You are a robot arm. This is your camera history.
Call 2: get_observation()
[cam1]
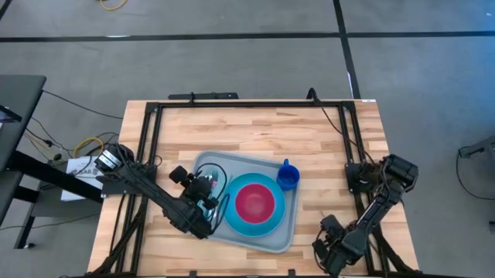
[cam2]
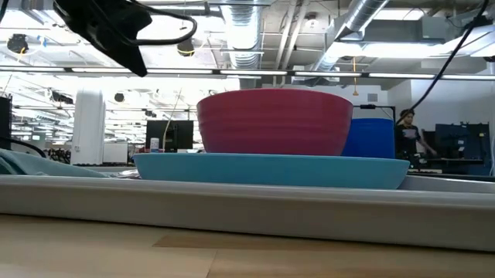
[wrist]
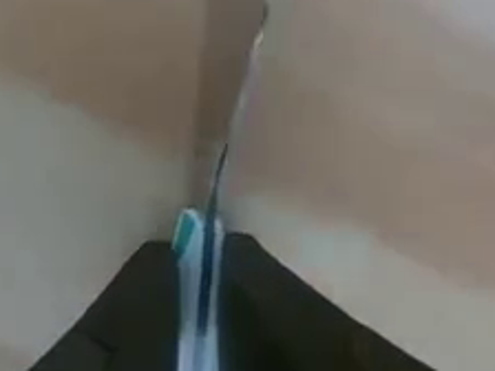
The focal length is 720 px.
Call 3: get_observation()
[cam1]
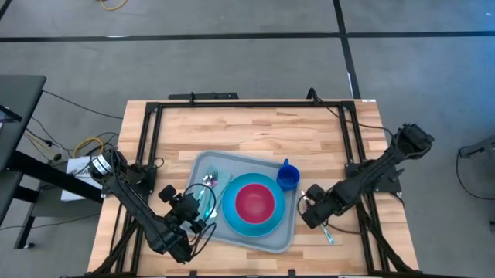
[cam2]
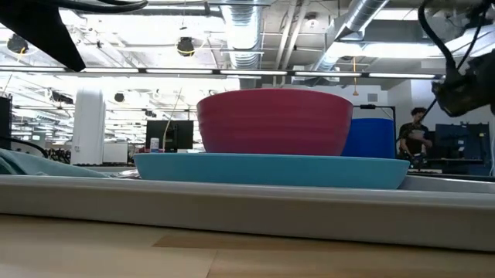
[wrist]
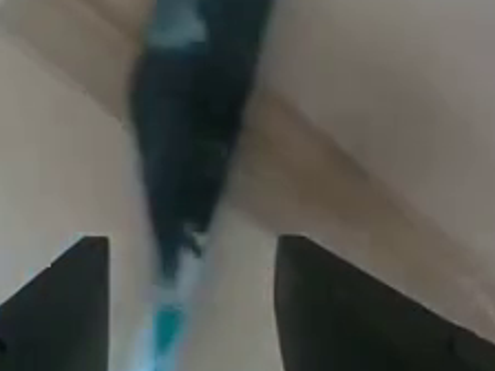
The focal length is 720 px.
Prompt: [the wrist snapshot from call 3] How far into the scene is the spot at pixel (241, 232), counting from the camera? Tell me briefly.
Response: I'd say 0.126m.

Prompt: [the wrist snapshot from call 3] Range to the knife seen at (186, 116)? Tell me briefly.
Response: The knife seen at (186, 116) sits about 0.119m away.

